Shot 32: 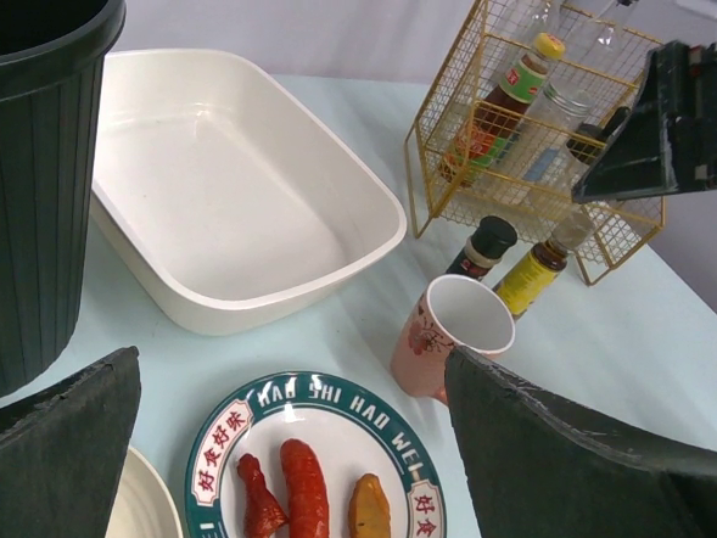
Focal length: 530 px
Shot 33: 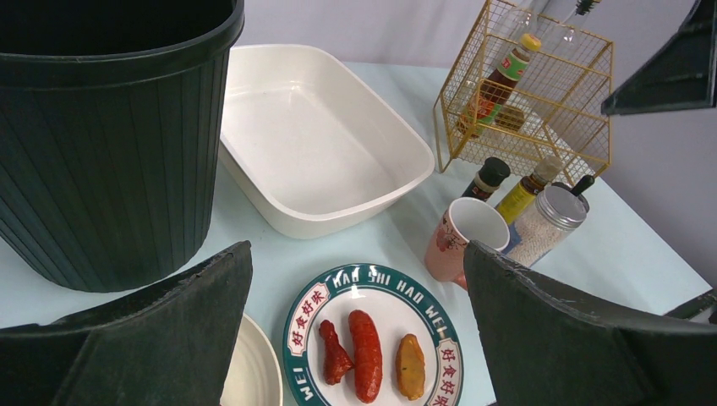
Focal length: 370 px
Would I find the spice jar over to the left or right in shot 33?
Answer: Right
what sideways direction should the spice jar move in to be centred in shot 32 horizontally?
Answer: Left
